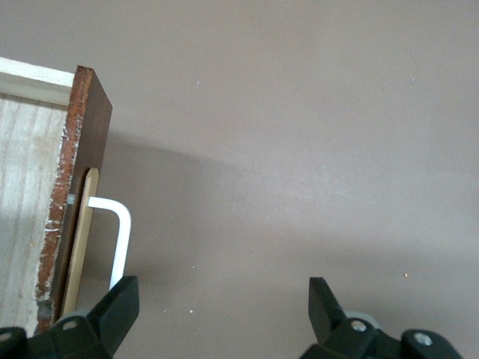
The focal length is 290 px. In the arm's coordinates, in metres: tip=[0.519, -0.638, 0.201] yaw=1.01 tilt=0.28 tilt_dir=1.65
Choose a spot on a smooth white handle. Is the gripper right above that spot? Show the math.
Smooth white handle: at (95, 202)
Spot straight below the gripper: (197, 245)
Offset right in the picture ≈ -0.076 m
Offset up in the picture ≈ 0.053 m
Picture right, in the arm's axes = (cos(yaw), sin(yaw)) = (cos(1.01), sin(1.01)) = (0.532, 0.847)
Picture up, in the arm's axes = (-sin(yaw), cos(yaw)) = (-0.847, 0.532)
Move = offset right × picture right + offset up × picture up = -0.076 × (0.532, 0.847) + 0.053 × (-0.847, 0.532) = (-0.085, -0.036) m
Goal = tip + move = (0.519, -0.638) + (-0.085, -0.036) = (0.434, -0.674) m
Length of the move = √((-0.085)² + (-0.036)²) = 0.092 m
Lined up (within 0.02 m)? 0.092 ≥ 0.02, so no
